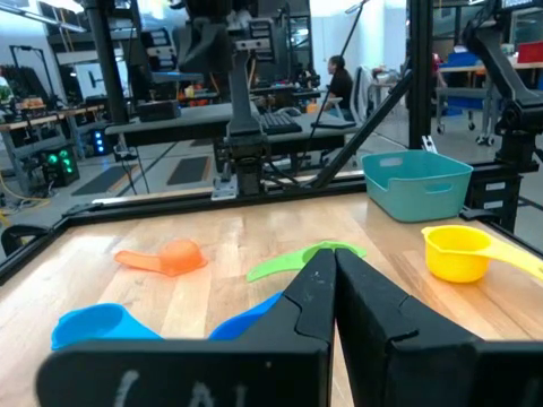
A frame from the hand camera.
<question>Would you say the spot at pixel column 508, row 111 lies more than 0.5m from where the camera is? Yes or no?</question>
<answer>Yes.</answer>
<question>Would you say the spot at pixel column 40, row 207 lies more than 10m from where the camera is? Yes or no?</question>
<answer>No.</answer>
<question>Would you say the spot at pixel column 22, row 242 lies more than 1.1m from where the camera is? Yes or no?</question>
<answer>No.</answer>
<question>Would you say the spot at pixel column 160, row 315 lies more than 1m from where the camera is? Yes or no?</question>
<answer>No.</answer>
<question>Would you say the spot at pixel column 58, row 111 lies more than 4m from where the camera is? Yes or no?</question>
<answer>Yes.</answer>
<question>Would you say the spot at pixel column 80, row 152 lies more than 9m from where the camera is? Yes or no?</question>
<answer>No.</answer>
